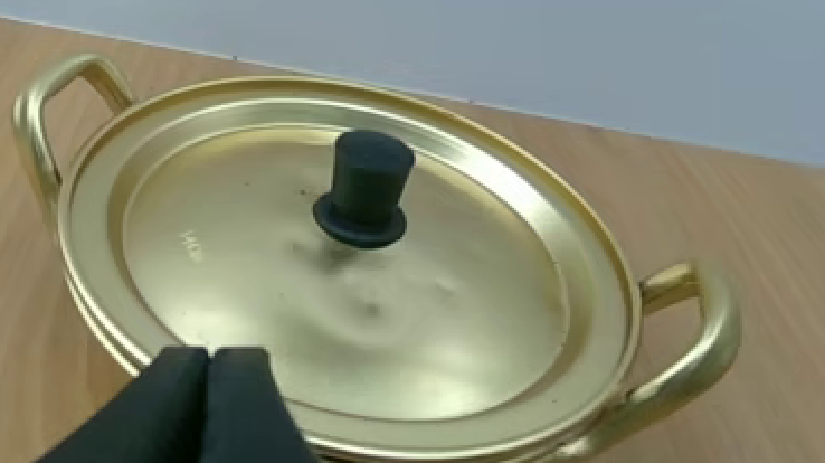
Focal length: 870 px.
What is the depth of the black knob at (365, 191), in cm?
24.4
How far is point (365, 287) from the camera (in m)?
0.23
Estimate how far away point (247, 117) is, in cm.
29.8
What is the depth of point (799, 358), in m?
0.36
